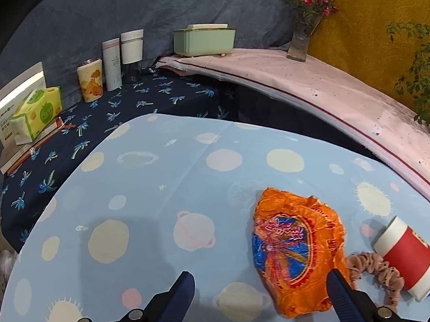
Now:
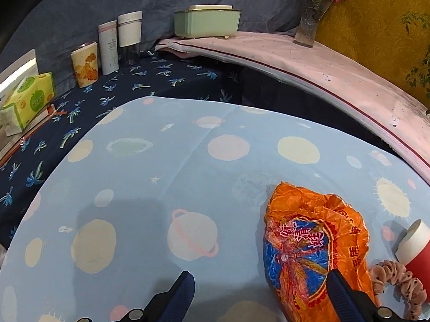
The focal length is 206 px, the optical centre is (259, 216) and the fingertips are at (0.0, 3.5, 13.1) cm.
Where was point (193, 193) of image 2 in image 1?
[194, 198]
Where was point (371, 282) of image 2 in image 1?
[348, 269]
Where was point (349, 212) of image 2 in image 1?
[325, 210]
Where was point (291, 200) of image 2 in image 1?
[276, 202]
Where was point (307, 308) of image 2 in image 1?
[289, 289]
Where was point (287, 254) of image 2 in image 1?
[272, 245]
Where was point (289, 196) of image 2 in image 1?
[275, 199]
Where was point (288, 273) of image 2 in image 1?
[273, 260]
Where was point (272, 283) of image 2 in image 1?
[258, 267]
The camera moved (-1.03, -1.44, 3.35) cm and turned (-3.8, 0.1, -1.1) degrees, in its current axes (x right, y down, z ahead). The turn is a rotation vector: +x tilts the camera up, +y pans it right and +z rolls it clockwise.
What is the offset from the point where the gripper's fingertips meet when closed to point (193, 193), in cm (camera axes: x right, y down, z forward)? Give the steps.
Same point in image 1: (194, 198)
Lens distortion: small
Without the rotation = (194, 198) rotated by (3.8, -0.1, 1.1) degrees = (194, 183)
Parallax in y = 183 - 193 = -10 px
Pixels from centre = 183 - 216 = -33 px
Depth = (focal length * move down - pixels from centre * move ahead) / parallax = (206 * (-1.44) - (-33) * 3.35) / (-10) = (-296.64 - (-110.55)) / (-10) = -186.09 / (-10) = 18.6 cm
Right of the camera ~ -6.2 cm
Down from the camera ~ -2.2 cm
Offset = (right, down, depth) - fingertips = (-6.2, -2.2, 18.6) - (0.0, 3.5, 13.1) = (-6.2, -5.7, 5.5) cm
Between the fingers? no
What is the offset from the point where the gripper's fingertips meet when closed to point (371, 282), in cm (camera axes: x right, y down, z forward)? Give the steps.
Same point in image 1: (348, 269)
Lens distortion: too large to triangulate
Estimated depth ~ 14.2 cm
Right of the camera ~ 9.1 cm
Down from the camera ~ 5.3 cm
Offset = (right, down, depth) - fingertips = (9.1, 5.3, 14.2) - (0.0, 3.5, 13.1) = (9.1, 1.8, 1.1) cm
Between the fingers? no
